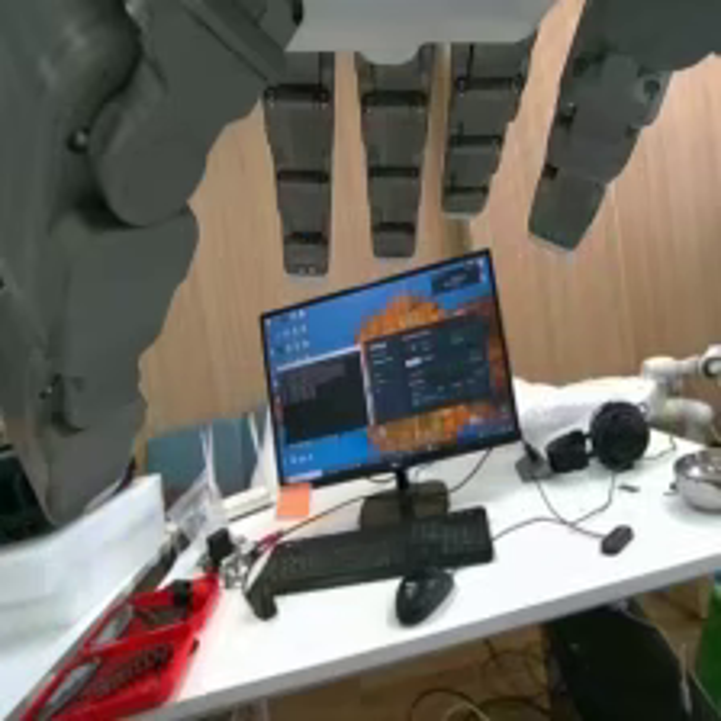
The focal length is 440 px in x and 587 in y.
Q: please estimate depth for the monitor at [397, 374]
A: Around 39.3 in.
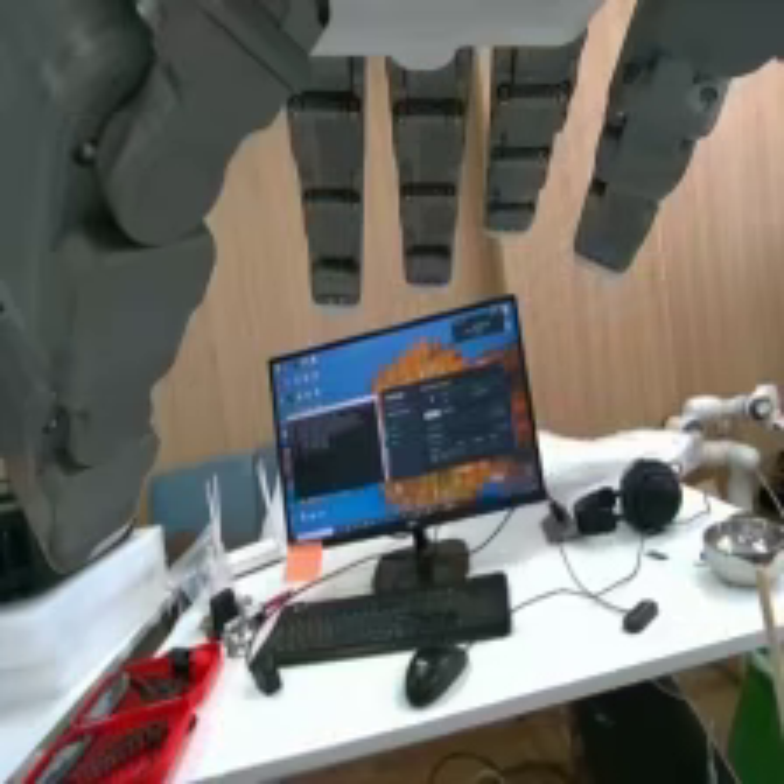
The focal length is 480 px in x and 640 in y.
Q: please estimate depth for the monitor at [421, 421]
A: Around 39.8 in.
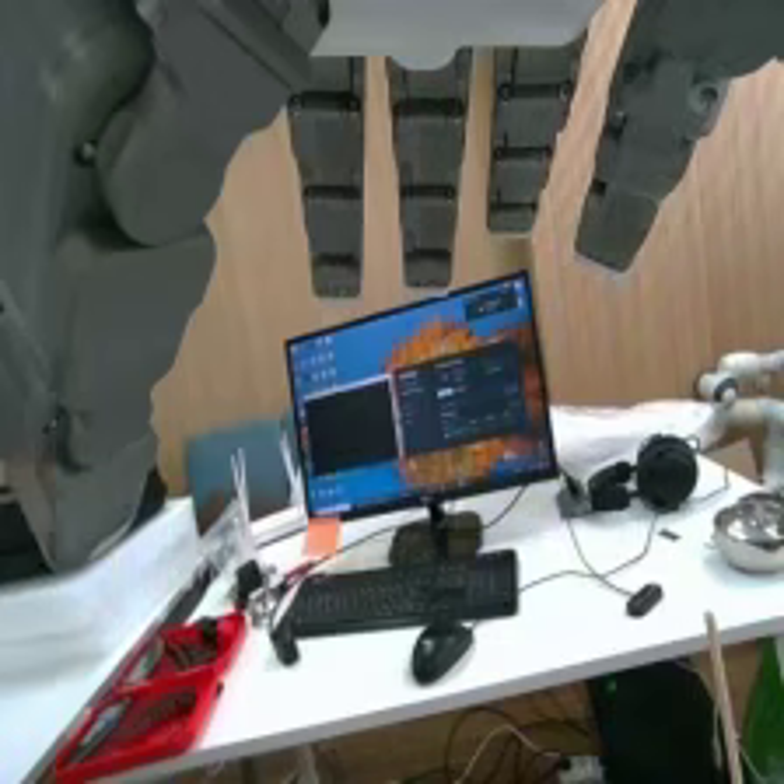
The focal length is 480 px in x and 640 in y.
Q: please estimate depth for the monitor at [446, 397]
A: Around 40.1 in.
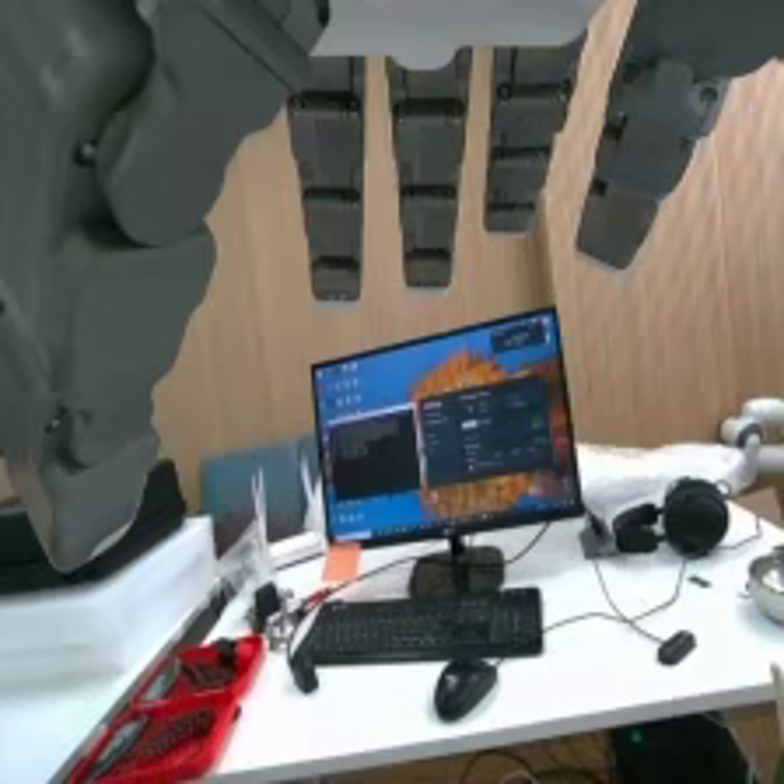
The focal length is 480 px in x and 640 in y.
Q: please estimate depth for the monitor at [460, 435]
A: Around 40.1 in.
